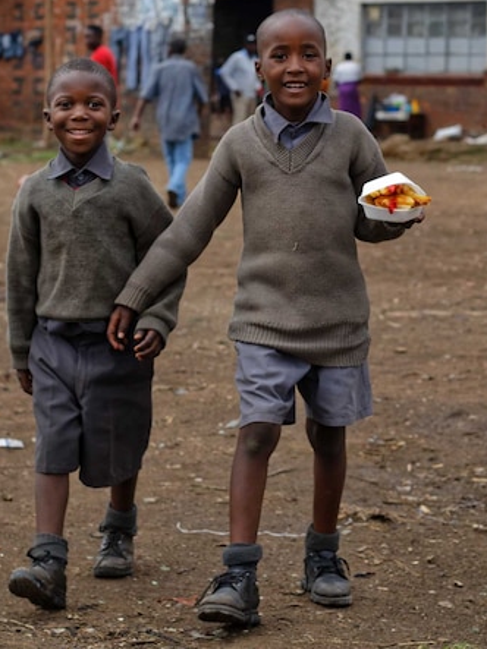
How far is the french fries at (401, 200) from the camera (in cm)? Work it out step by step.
Edge pixels: (363, 196), (430, 199)
Real size: about 18.1 cm
Size in the image = sqrt((430 - 363)^2 + (199 - 196)^2) = 67 px
Focal length: about 1570 px
Depth = focal length * real size / size in the image = 1570 * 18.1 / 67 = 424.1 cm
